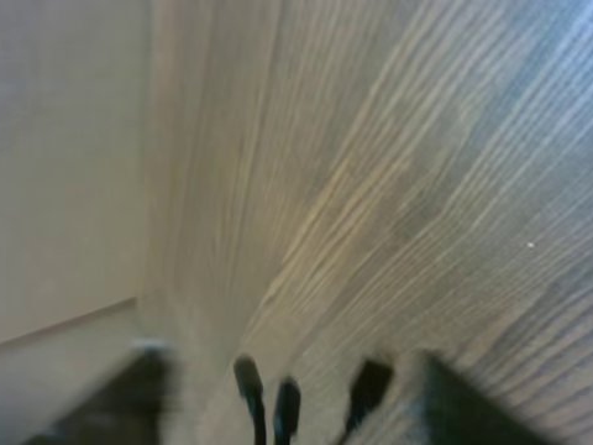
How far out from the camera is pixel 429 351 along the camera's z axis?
0.300 meters

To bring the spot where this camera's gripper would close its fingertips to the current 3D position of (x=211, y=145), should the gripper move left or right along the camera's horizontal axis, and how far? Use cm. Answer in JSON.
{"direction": "left", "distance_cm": 10.2}

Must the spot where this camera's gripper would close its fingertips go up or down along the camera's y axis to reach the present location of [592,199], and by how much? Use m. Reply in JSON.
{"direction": "up", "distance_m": 0.045}

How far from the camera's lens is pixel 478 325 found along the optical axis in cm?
26.0

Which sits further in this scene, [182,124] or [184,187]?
[184,187]

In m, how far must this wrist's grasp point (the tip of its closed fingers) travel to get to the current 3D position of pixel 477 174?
0.185

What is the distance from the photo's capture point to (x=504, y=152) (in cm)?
21.7

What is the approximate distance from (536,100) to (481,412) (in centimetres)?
18.2

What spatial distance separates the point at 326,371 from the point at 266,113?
0.269 metres

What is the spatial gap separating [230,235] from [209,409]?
1.526 ft

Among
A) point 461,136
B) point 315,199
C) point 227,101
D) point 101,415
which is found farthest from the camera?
point 227,101

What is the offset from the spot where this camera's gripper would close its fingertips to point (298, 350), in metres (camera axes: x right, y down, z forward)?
(0.002, 0.110, 0.358)

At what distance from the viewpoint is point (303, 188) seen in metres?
0.367

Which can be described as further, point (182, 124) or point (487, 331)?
point (182, 124)

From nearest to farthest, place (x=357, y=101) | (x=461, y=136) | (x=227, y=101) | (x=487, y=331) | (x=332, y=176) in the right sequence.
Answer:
(x=461, y=136), (x=487, y=331), (x=357, y=101), (x=332, y=176), (x=227, y=101)

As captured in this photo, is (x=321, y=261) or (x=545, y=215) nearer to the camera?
(x=545, y=215)

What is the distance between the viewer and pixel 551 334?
22.4 cm

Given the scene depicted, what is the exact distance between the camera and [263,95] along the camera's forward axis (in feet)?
1.233

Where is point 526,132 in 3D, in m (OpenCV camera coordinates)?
(0.120, -0.047, 0.206)

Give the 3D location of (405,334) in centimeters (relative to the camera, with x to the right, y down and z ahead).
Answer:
(8.6, 8.8, 31.4)

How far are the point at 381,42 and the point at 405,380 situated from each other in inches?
10.16

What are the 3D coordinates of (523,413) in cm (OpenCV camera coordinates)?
(14.4, 12.1, 25.1)

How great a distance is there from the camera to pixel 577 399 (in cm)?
22.2

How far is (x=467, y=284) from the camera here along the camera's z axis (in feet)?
0.848

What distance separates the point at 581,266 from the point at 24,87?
0.627m

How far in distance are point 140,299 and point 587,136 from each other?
1030mm

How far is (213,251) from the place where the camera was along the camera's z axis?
0.567 metres
